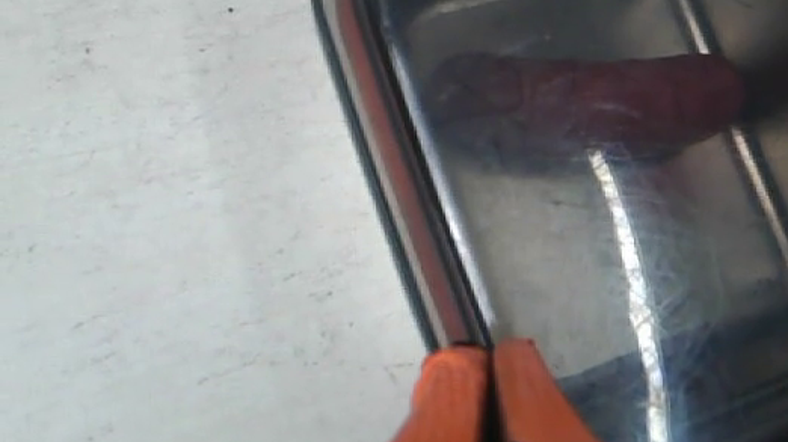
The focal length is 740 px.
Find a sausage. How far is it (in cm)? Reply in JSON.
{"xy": [524, 107], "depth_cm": 20.2}
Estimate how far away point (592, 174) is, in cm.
22.1
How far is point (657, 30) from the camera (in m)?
0.24
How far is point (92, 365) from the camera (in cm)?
18.1
